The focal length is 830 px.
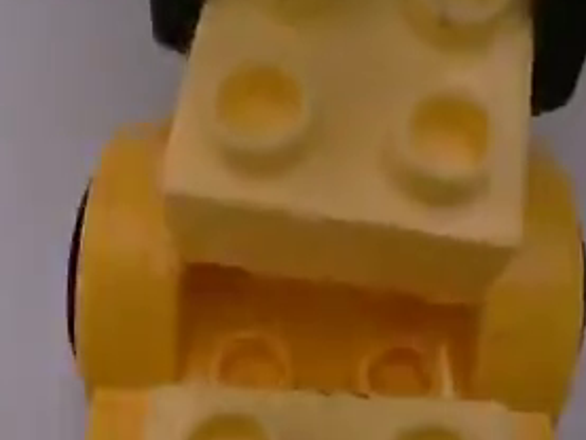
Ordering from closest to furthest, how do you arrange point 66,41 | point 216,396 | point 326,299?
point 216,396, point 326,299, point 66,41

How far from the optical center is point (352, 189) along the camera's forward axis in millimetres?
73

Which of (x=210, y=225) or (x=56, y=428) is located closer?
(x=210, y=225)

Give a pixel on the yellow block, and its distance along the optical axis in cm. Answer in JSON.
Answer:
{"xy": [352, 17], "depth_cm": 8.0}

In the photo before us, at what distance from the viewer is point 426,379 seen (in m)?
0.086

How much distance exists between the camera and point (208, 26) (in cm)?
7.9

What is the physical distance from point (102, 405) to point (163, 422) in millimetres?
20

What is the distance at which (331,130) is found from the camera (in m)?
0.075

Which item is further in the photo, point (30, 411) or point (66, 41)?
point (66, 41)

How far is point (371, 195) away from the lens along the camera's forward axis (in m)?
0.073

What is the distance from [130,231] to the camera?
0.086 m

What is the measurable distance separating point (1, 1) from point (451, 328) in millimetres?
110

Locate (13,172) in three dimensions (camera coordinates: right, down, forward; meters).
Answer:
(-0.045, -0.008, 0.133)

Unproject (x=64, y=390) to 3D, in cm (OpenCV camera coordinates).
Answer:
(-3.1, 2.3, 11.4)

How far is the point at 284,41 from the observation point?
0.078 metres

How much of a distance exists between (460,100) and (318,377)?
32mm

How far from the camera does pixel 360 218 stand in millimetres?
72
